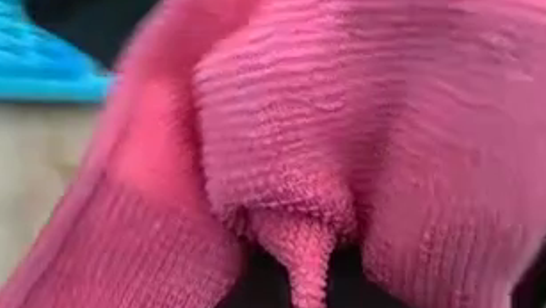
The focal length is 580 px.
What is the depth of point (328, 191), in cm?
9.1
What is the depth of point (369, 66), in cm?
9.2
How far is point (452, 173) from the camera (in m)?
0.091
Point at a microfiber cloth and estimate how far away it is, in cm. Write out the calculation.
Pixel: (369, 93)
Endpoints: (103, 115), (509, 293)
Span in pixels = √((509 - 103)² + (293 - 115)²) = 443 px
Real span ≈ 7.2 cm
Distance from the camera = focal length × real span / span in pixels = 580 × 7.2 / 443 = 9.4 cm
